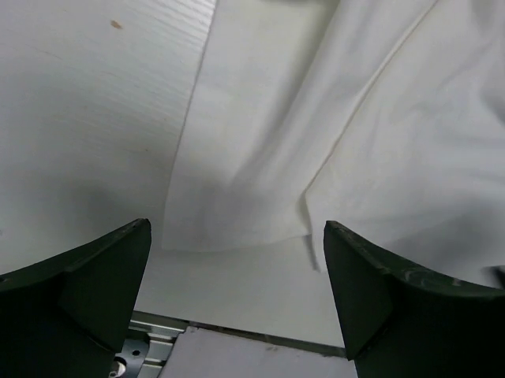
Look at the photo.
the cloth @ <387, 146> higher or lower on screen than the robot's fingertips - higher
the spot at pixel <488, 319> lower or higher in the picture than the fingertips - lower
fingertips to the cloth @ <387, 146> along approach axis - 10.6 cm
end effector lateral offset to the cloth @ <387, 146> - right: 11.8 cm
